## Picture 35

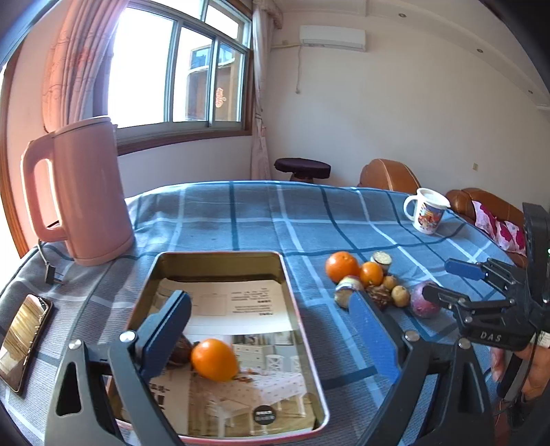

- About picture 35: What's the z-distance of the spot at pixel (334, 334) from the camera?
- about 198 mm
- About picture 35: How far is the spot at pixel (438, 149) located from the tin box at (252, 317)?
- about 2862 mm
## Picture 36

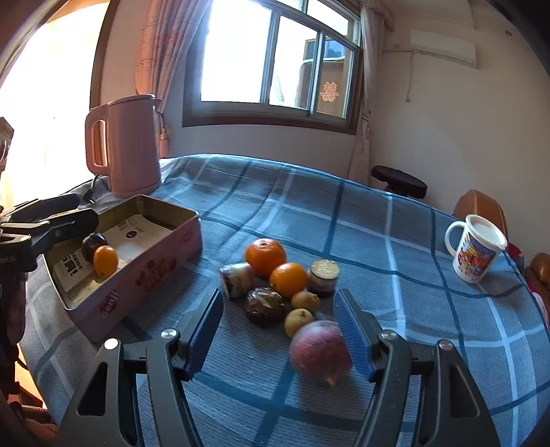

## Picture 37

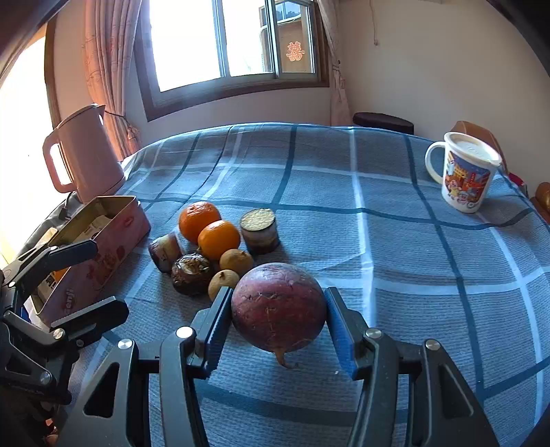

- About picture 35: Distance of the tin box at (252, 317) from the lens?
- about 216 mm
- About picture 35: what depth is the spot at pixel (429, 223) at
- about 421 mm
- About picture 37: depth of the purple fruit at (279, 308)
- about 91 mm
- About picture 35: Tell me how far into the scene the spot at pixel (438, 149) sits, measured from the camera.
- about 1787 mm
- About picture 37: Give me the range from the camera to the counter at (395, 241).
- about 193 mm
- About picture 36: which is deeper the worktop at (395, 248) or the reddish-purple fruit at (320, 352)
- the worktop
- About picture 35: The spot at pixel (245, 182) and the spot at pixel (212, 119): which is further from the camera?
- the spot at pixel (212, 119)
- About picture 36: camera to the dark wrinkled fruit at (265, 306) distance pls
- about 181 mm
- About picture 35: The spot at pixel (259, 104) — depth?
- about 2079 mm
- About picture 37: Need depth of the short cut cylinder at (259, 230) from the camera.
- about 184 mm
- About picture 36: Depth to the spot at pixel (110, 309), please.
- about 141 mm
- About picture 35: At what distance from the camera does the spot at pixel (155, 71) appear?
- about 910 mm
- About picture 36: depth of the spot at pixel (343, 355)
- about 124 mm
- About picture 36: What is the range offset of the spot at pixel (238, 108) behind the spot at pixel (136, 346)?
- about 1152 mm
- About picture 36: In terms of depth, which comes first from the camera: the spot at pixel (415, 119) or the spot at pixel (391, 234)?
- the spot at pixel (391, 234)
